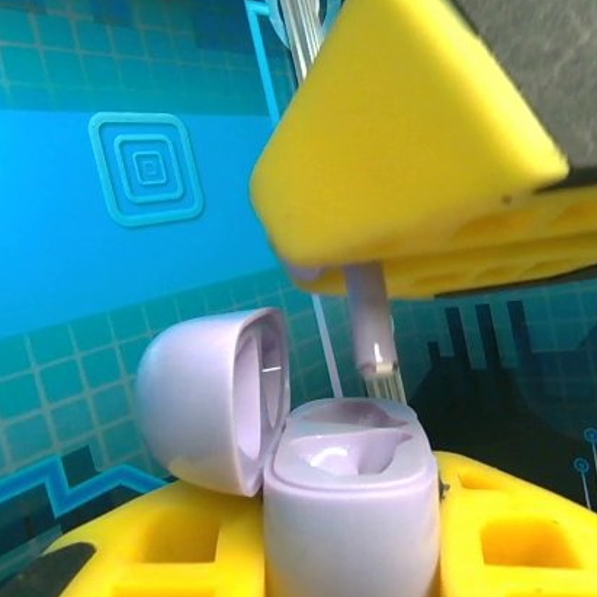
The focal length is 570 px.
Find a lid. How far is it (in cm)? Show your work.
Location: (212, 375)
Edge pixels: (210, 316), (217, 489)
Span in pixels = √((217 − 210)² + (489 − 316)²) = 173 px
True span ≈ 2.0 cm
Distance = focal length × true span ÷ span in pixels = 570 × 2.0 ÷ 173 = 6.6 cm
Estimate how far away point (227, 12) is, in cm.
69.6
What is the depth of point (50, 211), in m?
0.501
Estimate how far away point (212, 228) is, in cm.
63.9
